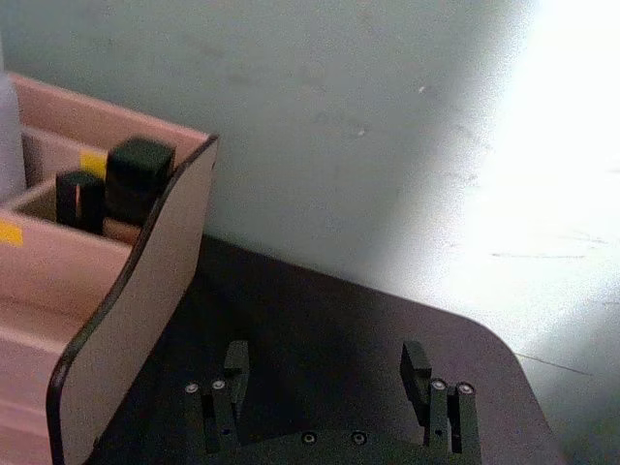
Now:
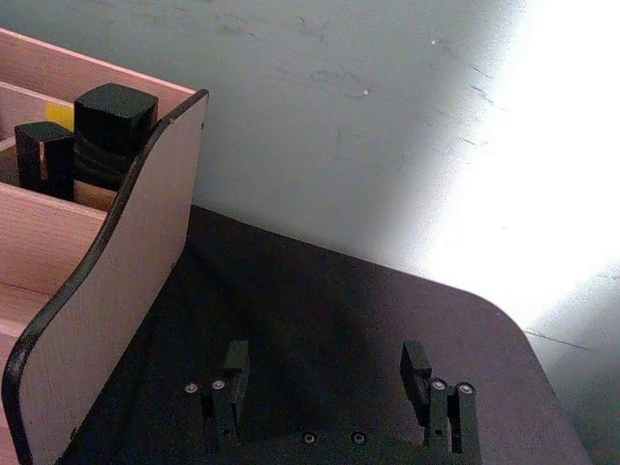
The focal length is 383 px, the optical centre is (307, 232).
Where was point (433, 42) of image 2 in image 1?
[421, 89]
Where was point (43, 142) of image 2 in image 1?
[79, 187]
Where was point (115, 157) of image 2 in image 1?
[140, 198]
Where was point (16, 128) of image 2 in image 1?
[57, 176]
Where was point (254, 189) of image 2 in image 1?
[260, 219]
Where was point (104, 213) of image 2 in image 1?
[129, 246]
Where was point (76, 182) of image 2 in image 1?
[105, 220]
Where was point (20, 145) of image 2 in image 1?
[60, 190]
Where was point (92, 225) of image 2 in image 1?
[119, 256]
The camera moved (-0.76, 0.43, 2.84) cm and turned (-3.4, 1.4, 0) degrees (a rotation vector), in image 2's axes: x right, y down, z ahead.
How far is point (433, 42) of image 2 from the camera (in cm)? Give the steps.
In image 1: (421, 89)
Lens distortion: small
Corrected for the turn = (421, 89) rotated by (3.4, -1.4, 0) degrees = (414, 64)
Disparity in y = 64 - 42 = 22 px
Pixels from centre = 64 - 232 = -168 px
Depth = (focal length × move down - pixels from centre × move ahead) / disparity = (383 × 0.43 - (-168) × 2.84) / 22 = (164.69 - (-477.12)) / 22 = 641.81 / 22 = 29.2 cm
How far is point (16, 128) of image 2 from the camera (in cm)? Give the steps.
In image 1: (57, 176)
Lens distortion: small
Corrected for the turn = (57, 176) rotated by (3.4, -1.4, 0) degrees = (41, 151)
Disparity in x = 41 - 16 = 25 px
Pixels from centre = 41 - 307 = -266 px
Depth = (focal length × move right - pixels from centre × move ahead) / disparity = (383 × (-0.76) - (-266) × 2.84) / 25 = (-291.08 - (-755.44)) / 25 = 464.36 / 25 = 18.6 cm
